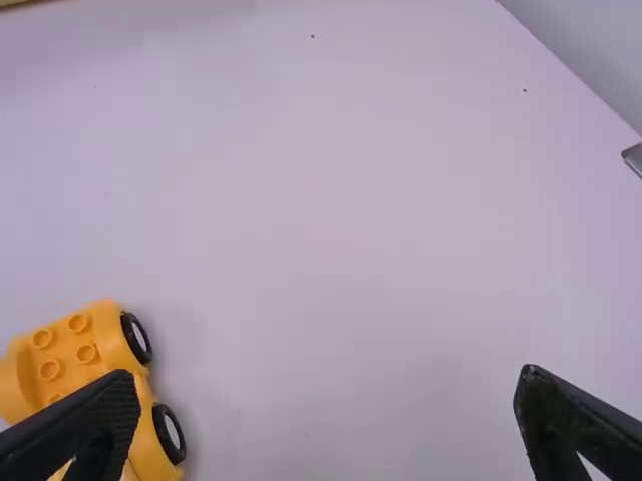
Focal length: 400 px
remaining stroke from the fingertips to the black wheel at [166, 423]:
52 mm
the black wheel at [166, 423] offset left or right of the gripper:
left by 71 mm
